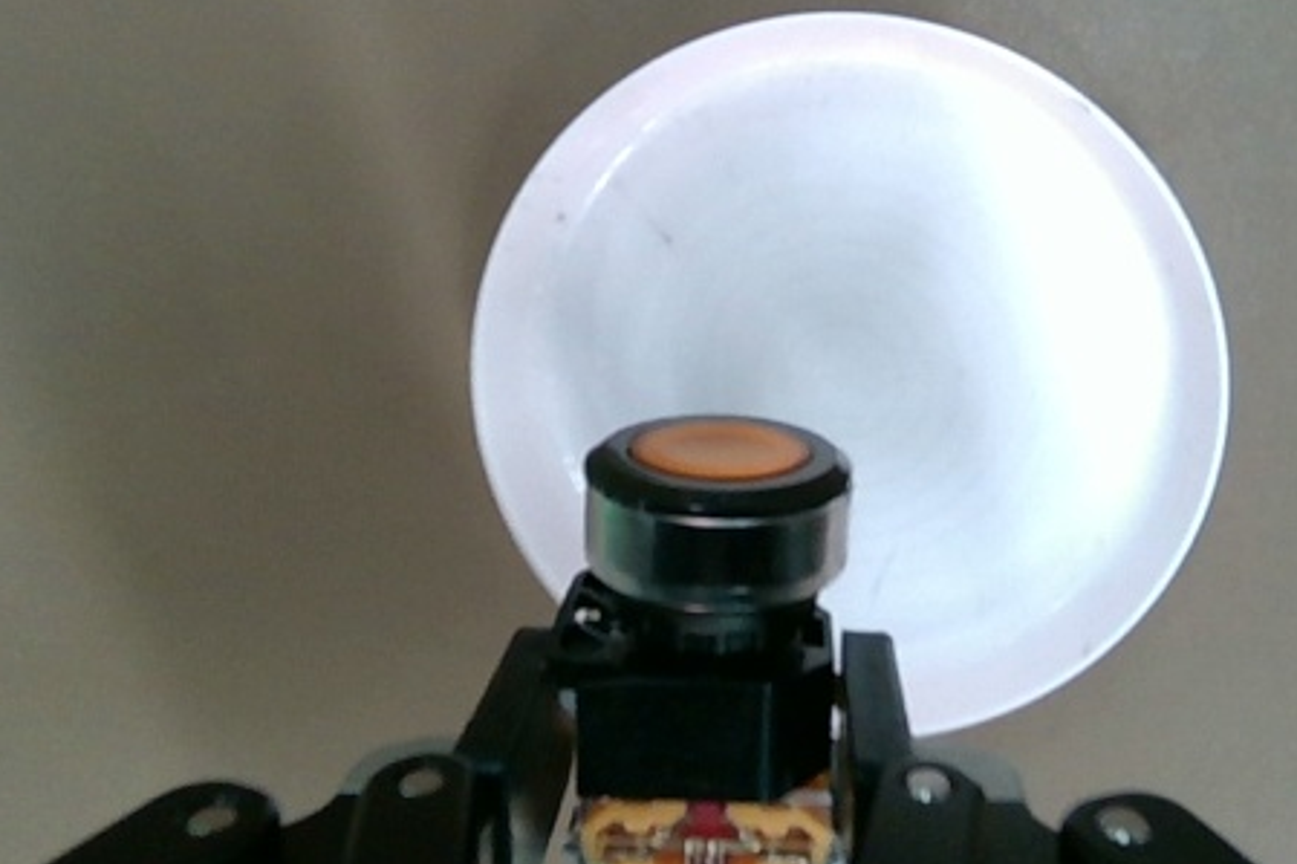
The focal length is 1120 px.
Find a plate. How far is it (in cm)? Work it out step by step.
Location: (856, 229)
Endpoints: (507, 216), (1211, 484)
Span in the image = sqrt((1211 - 507)^2 + (484 - 216)^2) = 753 px
True span ≈ 18.4 cm
Depth = focal length * true span / span in the image = 1120 * 18.4 / 753 = 27.4 cm
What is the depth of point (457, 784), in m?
0.12
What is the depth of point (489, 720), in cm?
13.3
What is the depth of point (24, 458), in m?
0.33
